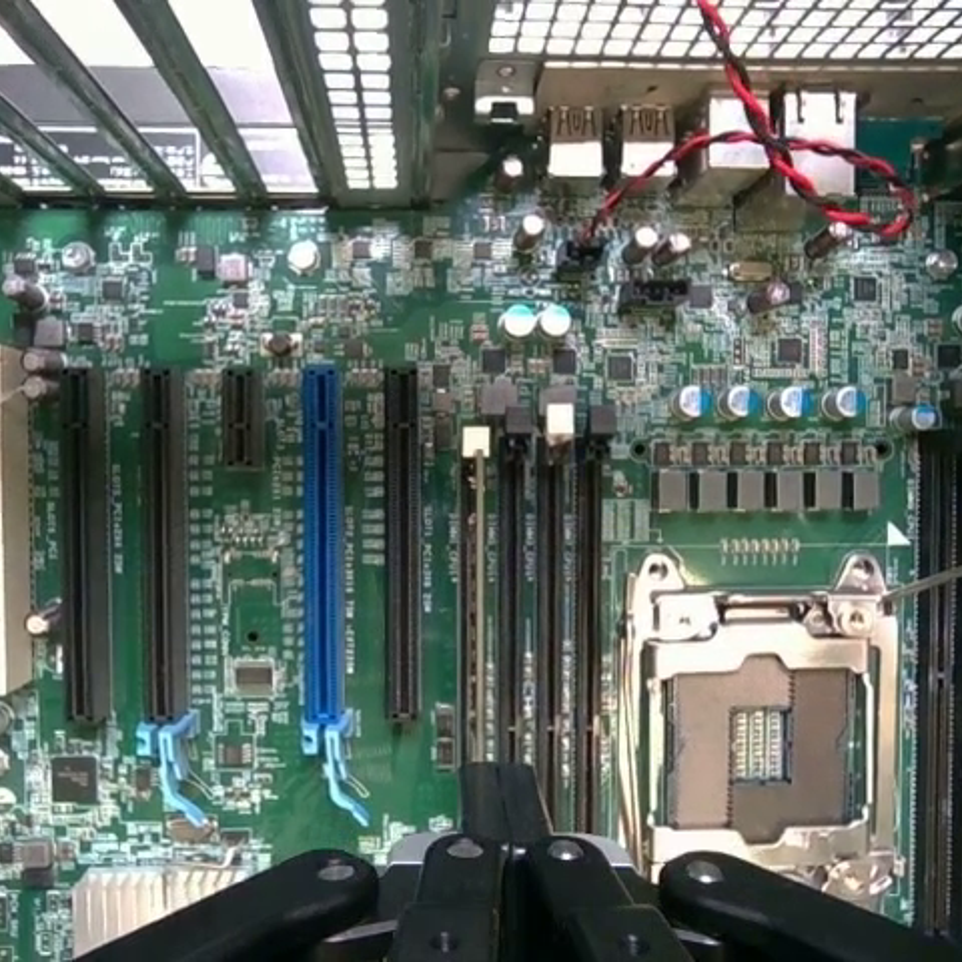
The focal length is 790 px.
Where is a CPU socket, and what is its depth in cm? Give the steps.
Location: (762, 692)
Edge pixels: (645, 729), (897, 727)
Span in the image = sqrt((897 - 645)^2 + (729 - 727)^2) = 252 px
Real span ≈ 7.0 cm
Depth = focal length * real span / span in the image = 790 * 7.0 / 252 = 21.9 cm
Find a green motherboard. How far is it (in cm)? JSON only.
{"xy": [401, 520], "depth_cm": 20.3}
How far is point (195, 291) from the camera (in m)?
0.206
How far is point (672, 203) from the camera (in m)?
0.208
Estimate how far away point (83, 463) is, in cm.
19.8
